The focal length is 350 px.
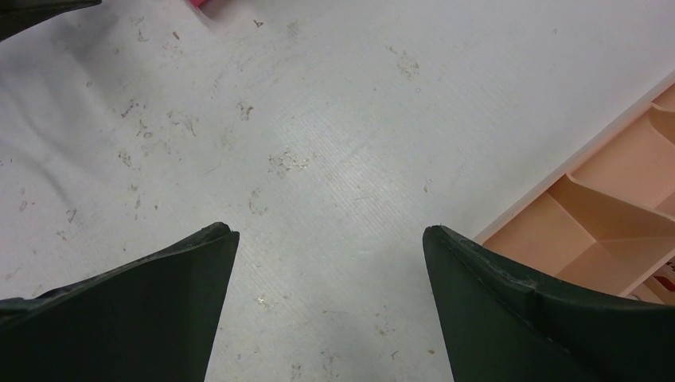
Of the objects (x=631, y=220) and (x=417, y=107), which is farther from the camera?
(x=417, y=107)

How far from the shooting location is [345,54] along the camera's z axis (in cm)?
33.4

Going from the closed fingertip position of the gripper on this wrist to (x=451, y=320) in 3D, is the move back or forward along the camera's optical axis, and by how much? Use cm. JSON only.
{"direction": "back", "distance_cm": 3.2}

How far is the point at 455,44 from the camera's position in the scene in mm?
320

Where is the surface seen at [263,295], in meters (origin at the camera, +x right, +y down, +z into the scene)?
(-0.063, 0.093, 0.304)

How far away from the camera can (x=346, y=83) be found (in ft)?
1.079

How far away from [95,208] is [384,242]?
289 mm

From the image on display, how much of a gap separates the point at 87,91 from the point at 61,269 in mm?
190

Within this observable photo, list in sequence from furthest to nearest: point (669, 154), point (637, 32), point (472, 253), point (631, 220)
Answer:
1. point (637, 32)
2. point (669, 154)
3. point (631, 220)
4. point (472, 253)

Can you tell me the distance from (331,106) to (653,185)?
260mm

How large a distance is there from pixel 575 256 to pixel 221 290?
0.271 meters

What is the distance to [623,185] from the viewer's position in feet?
0.831

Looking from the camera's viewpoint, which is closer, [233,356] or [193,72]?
[233,356]

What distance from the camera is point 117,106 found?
36.3 cm

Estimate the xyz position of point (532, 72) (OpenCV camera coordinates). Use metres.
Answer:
(0.176, -0.105, 0.304)

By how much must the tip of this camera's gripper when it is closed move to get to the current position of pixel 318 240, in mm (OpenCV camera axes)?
(-11, 26, 156)

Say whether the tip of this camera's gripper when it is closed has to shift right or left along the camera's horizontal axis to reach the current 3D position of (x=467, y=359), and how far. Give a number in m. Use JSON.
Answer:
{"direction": "right", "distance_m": 0.043}

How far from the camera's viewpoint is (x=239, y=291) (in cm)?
30.8

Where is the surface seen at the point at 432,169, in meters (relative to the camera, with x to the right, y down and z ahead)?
(0.085, -0.019, 0.302)

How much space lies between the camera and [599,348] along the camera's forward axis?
0.054 meters

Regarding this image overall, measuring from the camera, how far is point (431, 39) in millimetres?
324

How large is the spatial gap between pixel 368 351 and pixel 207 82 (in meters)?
0.298

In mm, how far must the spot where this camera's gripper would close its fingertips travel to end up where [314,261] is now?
161

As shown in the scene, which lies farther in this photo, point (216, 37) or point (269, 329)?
point (216, 37)

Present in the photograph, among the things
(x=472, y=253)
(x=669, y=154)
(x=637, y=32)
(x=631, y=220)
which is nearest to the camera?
(x=472, y=253)

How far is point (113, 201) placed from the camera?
0.343 metres

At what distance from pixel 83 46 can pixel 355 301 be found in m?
0.406
